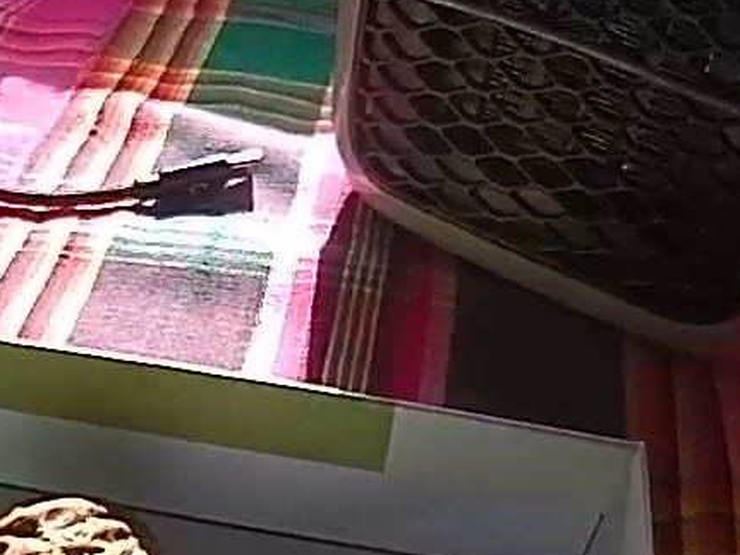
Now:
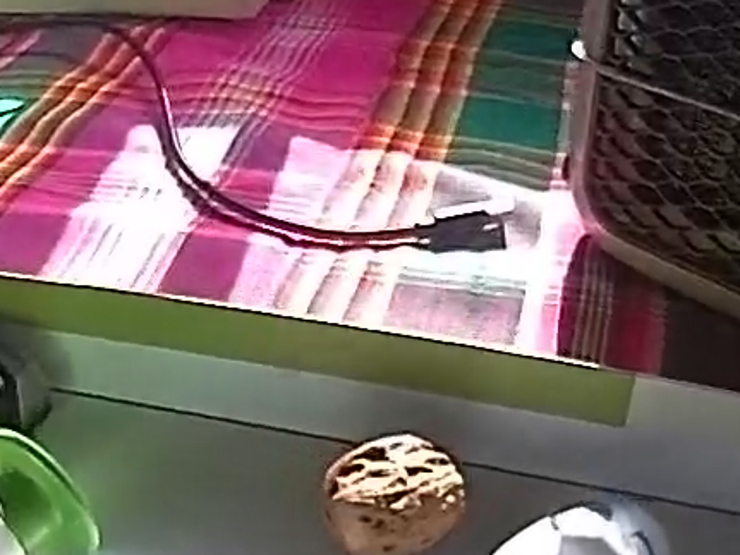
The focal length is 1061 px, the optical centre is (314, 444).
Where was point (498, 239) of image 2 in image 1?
[243, 198]
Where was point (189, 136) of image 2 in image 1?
out of view
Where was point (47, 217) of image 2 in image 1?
out of view
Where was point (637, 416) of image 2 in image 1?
[400, 459]
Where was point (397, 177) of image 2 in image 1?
[124, 123]
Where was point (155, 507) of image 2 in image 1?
out of view
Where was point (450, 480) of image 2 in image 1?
out of view
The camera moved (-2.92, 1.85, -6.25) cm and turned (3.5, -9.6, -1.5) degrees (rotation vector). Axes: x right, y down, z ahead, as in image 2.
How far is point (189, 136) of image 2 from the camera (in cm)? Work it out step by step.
In image 1: out of view, so can't triangulate
Estimated depth ≈ 35.4 cm
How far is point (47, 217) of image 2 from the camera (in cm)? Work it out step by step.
In image 1: out of view, so can't triangulate
Estimated depth ≈ 31.9 cm
